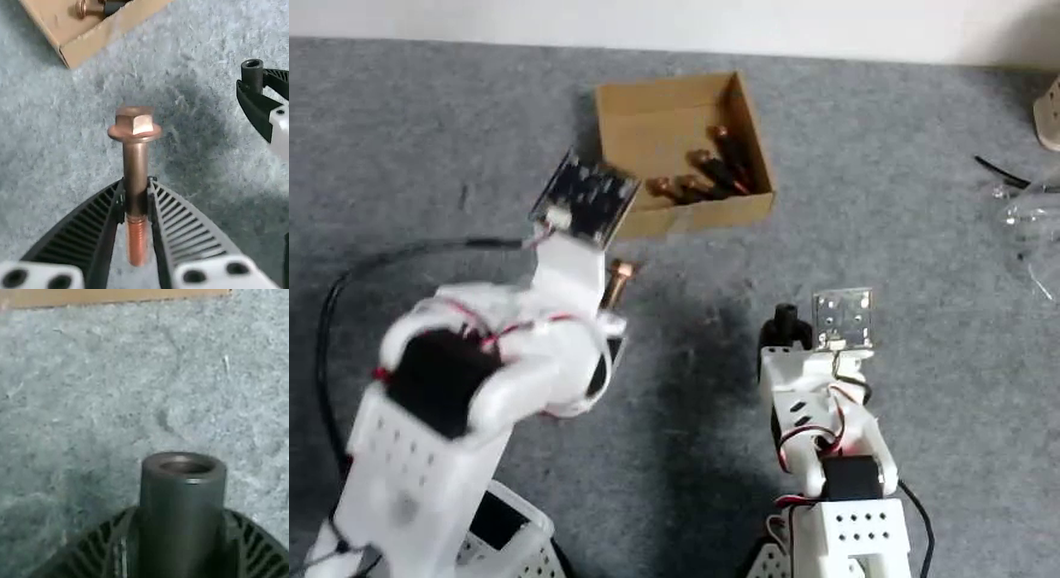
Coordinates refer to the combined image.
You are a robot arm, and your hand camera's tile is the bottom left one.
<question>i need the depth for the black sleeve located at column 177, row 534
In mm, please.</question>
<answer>110 mm.</answer>
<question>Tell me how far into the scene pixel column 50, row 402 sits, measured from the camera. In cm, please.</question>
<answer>21.7 cm.</answer>
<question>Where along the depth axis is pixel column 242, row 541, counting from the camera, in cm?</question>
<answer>11.1 cm.</answer>
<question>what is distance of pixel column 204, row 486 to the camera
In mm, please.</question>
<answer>108 mm.</answer>
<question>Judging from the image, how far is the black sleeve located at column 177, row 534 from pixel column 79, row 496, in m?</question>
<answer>0.090 m.</answer>
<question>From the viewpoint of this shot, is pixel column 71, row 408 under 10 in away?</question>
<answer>Yep.</answer>
